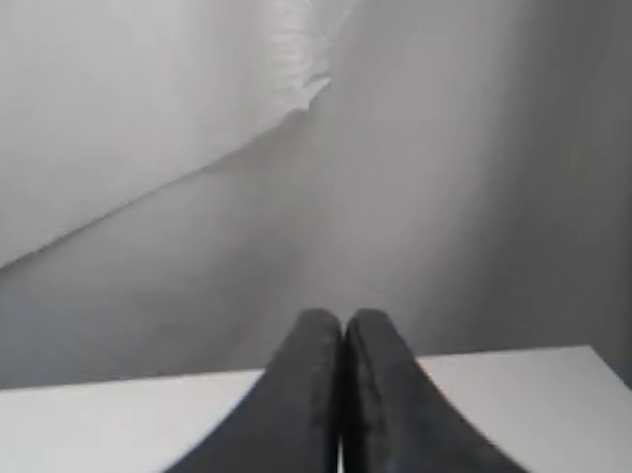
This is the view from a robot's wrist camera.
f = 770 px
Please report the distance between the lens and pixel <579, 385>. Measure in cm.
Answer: approx. 68.3 cm
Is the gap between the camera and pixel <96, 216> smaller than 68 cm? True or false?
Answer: false
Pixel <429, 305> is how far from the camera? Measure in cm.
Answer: approx. 97.2 cm
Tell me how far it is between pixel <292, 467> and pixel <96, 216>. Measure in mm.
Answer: approx. 870 mm
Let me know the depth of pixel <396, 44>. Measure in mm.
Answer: approx. 874 mm
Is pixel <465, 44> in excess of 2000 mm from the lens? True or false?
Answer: false
